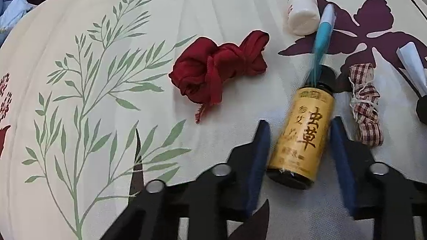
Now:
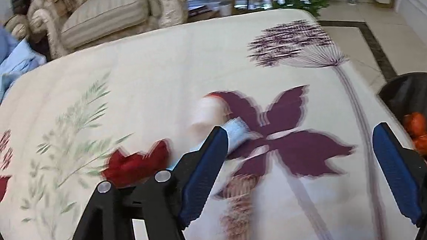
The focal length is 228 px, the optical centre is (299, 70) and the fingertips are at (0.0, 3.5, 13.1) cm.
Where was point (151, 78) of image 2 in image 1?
out of view
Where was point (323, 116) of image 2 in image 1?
[407, 24]
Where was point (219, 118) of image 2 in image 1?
[318, 14]
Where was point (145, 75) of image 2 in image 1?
out of view
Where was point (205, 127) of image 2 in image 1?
[308, 18]
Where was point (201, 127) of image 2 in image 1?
[304, 18]
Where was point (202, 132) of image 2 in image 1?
[300, 25]
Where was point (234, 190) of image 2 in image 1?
[360, 77]
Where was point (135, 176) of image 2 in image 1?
[225, 73]
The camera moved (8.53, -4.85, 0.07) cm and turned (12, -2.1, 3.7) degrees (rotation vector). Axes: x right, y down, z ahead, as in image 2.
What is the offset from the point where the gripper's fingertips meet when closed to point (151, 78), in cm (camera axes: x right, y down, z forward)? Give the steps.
Same point in image 1: out of view, so can't triangulate
Depth by eye ≈ 23.1 cm
Right of the camera ≈ -17.7 cm
Down from the camera ≈ 1.0 cm
From the fingertips = (right, down, depth) - fingertips = (-17.7, 1.0, 23.1) - (0.0, 3.5, 13.1) = (-17.7, -2.5, 10.0) cm
Between the fingers? no
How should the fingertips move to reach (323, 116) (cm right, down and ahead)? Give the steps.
Same point in image 1: (407, 24)
Lens distortion: too large to triangulate
Depth by eye ≈ 19.4 cm
Right of the camera = (x - centre x) * depth / focal length = (323 - 299) * 19.4 / 228 = 2.0 cm
Down from the camera = (y - centre y) * depth / focal length = (116 - 70) * 19.4 / 228 = 3.9 cm
From the fingertips = (right, down, depth) - fingertips = (2.0, 3.9, 19.4) - (0.0, 3.5, 13.1) = (2.0, 0.4, 6.3) cm
Between the fingers? no
